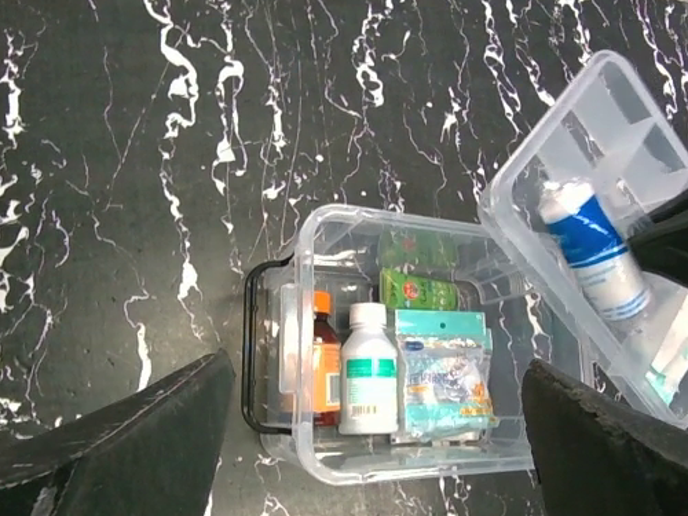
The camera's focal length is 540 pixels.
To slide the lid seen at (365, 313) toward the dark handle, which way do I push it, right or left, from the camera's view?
left

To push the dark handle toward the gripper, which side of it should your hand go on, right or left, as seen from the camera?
left

